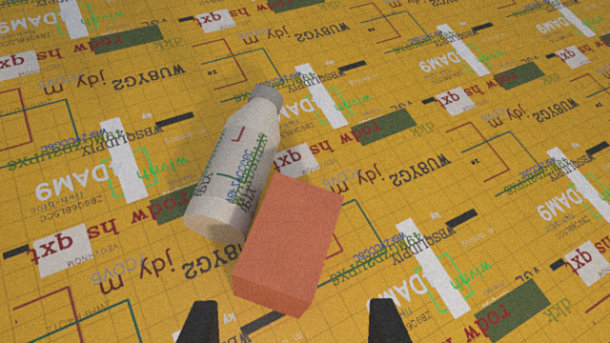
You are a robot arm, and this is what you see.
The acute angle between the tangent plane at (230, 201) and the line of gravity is 72 degrees.
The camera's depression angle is 60 degrees.
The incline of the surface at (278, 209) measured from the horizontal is 0 degrees.
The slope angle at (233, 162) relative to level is 3 degrees.
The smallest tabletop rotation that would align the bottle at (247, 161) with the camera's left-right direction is 76 degrees.
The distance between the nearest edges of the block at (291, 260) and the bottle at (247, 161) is 0.6 centimeters.
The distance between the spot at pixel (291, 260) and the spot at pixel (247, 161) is 8.7 centimeters.
